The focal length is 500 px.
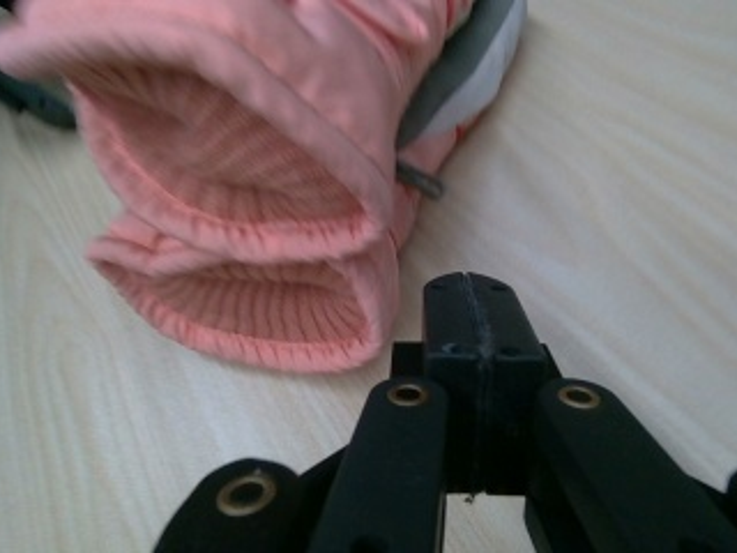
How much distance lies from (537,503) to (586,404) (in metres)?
0.02

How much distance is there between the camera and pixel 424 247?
182mm

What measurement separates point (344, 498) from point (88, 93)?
0.341 feet

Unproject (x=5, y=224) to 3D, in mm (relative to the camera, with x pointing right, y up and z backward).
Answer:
(-164, 24, -242)

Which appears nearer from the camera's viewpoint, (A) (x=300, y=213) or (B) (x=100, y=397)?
(A) (x=300, y=213)

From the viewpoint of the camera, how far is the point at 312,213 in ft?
0.41

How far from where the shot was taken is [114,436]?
17.6 cm

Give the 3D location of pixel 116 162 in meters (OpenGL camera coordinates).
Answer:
(-0.054, 0.025, -0.113)

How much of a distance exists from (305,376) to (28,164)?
0.636 ft

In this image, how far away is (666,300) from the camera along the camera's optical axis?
0.15m

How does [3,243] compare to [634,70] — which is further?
[3,243]

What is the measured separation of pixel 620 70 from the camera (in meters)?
0.20

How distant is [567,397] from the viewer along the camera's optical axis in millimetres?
67

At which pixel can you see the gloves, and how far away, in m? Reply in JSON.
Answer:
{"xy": [261, 173], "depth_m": 0.110}

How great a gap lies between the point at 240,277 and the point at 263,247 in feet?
0.10

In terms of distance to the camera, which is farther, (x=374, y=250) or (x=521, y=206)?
(x=521, y=206)

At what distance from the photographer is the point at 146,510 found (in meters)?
0.16

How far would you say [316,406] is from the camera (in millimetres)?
163
